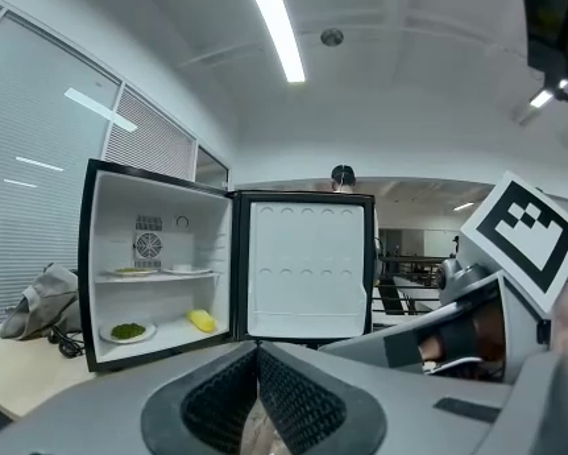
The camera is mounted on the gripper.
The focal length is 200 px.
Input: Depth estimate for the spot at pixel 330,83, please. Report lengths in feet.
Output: 9.0 ft
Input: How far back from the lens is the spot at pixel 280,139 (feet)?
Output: 9.8 ft
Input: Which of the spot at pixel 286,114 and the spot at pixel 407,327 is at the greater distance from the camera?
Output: The spot at pixel 286,114
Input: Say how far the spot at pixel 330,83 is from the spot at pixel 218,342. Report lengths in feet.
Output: 11.6 ft
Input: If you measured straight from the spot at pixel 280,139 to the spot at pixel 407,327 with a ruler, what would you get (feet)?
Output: 10.6 ft
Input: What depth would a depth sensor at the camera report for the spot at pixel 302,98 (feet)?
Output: 9.7 ft
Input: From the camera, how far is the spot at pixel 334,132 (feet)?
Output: 9.2 ft
